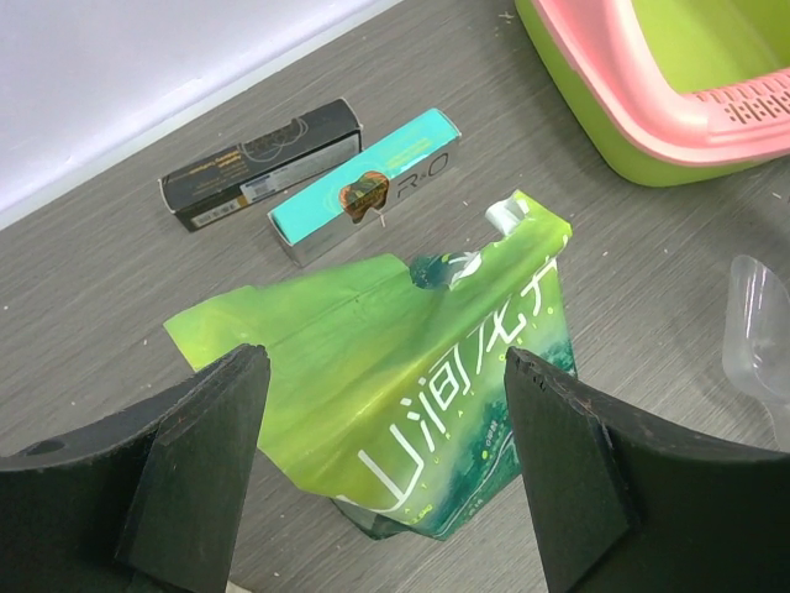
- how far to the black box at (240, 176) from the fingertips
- 0.337 m
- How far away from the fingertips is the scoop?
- 0.411 m
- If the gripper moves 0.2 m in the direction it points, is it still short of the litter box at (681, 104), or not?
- yes
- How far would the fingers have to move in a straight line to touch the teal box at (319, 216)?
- 0.286 m
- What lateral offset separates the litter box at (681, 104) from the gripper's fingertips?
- right: 0.233 m
